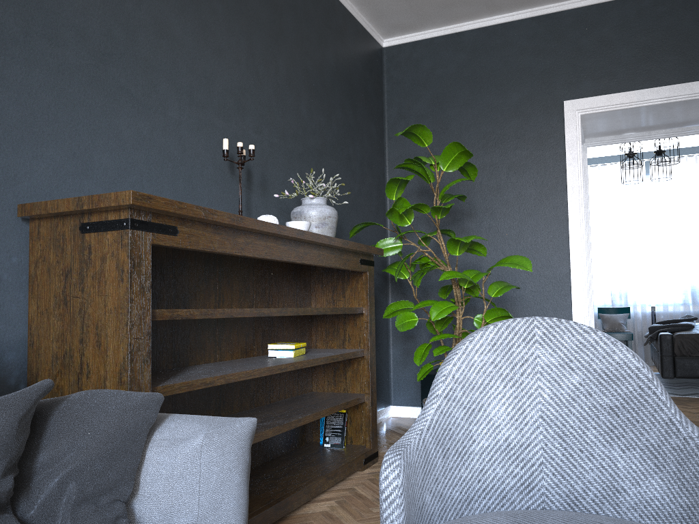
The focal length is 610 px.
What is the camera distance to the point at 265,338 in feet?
9.93

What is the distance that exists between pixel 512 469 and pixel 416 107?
3873 mm

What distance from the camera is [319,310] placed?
9.23 feet

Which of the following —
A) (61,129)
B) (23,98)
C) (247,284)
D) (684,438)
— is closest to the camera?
(684,438)

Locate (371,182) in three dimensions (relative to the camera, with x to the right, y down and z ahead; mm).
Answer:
(167, -671, 4553)

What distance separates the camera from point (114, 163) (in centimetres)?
222

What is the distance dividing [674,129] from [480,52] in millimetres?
1708

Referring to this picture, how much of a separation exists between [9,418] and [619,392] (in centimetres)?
116

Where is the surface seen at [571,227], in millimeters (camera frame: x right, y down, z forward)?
(1543, -307, 4216)

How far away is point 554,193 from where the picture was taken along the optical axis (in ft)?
14.1

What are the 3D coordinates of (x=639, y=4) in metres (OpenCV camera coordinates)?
(1.99, -1.83, 4.14)

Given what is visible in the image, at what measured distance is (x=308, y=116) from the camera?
12.0 feet

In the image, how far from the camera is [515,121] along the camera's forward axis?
444 centimetres

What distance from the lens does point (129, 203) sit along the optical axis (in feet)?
5.40

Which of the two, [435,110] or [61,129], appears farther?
[435,110]

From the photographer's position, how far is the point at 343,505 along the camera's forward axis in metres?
2.58

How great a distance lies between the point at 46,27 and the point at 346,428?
2374 millimetres

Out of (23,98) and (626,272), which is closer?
(23,98)

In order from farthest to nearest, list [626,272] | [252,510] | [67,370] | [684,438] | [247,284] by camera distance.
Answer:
[626,272], [247,284], [252,510], [67,370], [684,438]

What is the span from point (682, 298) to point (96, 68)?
7.91 m

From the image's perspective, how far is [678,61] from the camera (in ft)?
13.2

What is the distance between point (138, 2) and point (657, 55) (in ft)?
11.1

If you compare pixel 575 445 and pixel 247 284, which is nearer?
pixel 575 445
